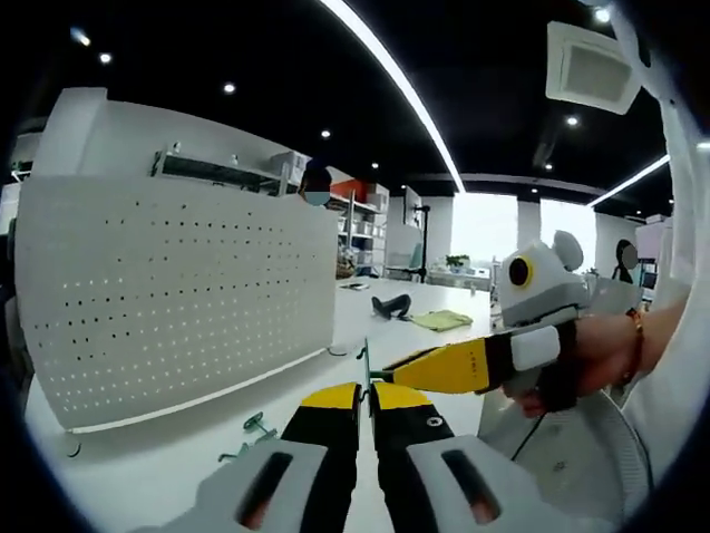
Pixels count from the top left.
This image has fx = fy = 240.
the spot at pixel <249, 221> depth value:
15.3 inches
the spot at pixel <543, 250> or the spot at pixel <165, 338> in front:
the spot at pixel <543, 250>
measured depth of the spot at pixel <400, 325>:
34.1 inches
